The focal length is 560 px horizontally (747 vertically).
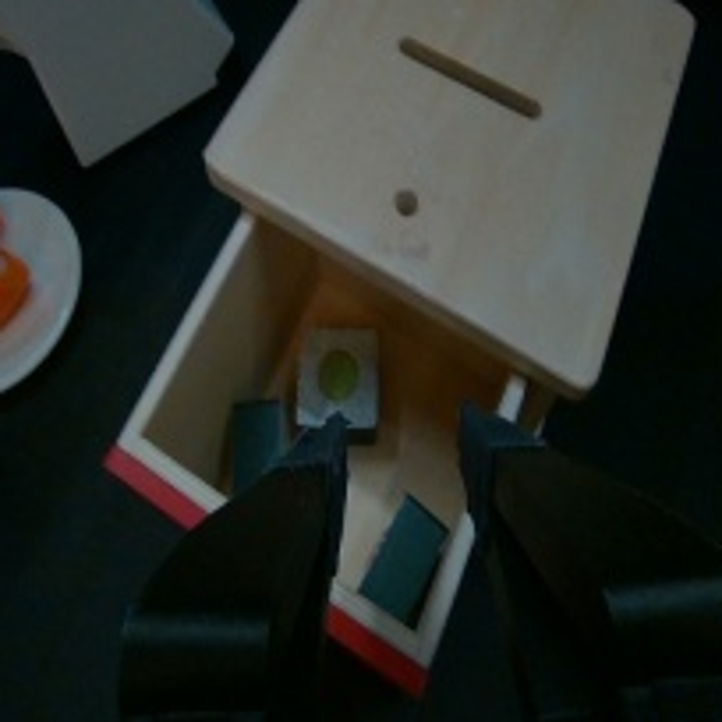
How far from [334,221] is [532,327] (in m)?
0.083

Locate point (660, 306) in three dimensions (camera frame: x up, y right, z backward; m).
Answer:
(0.027, 0.196, -0.357)

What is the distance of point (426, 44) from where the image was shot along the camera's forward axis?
25.7cm

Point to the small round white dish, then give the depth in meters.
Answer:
(47, 256), 0.356 meters

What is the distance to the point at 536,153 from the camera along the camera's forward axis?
0.235 metres

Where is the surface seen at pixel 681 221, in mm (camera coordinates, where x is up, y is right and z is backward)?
(73, 224, -380)

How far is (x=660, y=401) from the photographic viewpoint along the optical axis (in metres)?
0.335

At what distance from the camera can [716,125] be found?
409 millimetres

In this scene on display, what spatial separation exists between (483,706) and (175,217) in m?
0.299

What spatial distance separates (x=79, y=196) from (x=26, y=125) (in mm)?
71

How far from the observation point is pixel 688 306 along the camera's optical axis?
14.06 inches

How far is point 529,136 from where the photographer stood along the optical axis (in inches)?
9.36

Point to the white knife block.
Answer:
[83,30]

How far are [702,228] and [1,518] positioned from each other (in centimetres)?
46.5

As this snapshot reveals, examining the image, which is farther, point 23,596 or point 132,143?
point 132,143

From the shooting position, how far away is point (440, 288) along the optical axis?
0.212 metres

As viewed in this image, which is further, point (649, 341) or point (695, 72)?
point (695, 72)

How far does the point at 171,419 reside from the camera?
238 millimetres

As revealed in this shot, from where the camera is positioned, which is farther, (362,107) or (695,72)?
(695,72)

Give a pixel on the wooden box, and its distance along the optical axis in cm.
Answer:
(454,115), 24.2 cm
